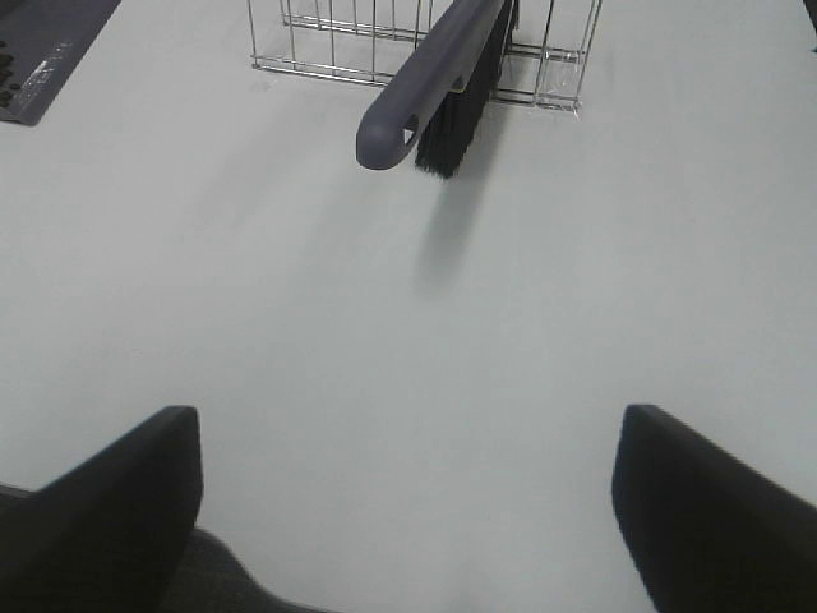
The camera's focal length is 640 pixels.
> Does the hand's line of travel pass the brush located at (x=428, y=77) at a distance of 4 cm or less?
No
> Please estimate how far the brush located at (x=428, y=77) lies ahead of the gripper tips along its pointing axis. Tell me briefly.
Around 28.3 cm forward.
